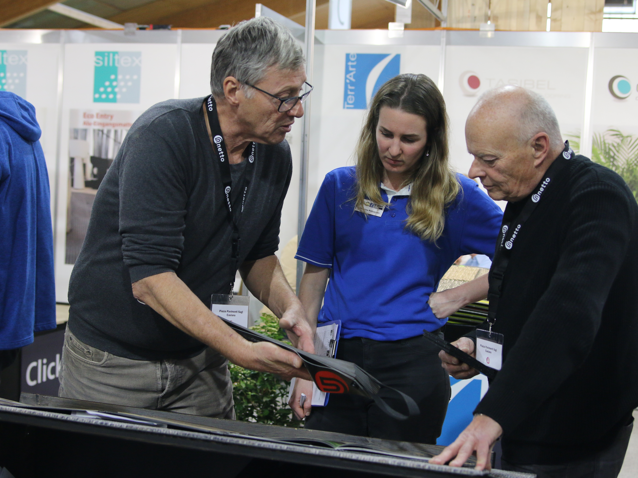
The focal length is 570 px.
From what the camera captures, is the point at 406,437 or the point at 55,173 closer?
the point at 406,437

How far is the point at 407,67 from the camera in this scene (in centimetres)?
456

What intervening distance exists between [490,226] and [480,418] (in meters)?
0.90

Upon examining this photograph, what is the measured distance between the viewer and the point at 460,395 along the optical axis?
3.13 m

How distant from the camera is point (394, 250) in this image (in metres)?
1.71

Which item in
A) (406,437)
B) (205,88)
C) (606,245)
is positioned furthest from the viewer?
(205,88)

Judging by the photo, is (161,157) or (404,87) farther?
(404,87)

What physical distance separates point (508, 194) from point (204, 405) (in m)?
0.99

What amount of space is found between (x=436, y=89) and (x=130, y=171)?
0.97 metres

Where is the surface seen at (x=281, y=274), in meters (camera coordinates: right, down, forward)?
(-0.12, 0.11, 1.74)

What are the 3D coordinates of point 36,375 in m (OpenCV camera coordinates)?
(-1.44, 0.70, 2.88)

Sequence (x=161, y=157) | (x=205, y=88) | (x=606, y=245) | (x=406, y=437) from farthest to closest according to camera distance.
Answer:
(x=205, y=88)
(x=406, y=437)
(x=161, y=157)
(x=606, y=245)

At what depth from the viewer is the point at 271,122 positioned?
1.41m

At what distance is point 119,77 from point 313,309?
390 centimetres

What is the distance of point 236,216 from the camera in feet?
4.92

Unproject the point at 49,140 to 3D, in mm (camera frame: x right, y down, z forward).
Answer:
(-2415, -879, 5044)

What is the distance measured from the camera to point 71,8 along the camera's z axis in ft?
18.9

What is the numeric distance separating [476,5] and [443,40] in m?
0.64

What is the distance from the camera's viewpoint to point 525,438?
3.89ft

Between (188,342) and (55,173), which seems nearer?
(188,342)

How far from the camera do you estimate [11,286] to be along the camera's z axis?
2008mm

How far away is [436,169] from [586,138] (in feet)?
10.5

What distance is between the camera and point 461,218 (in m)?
1.76
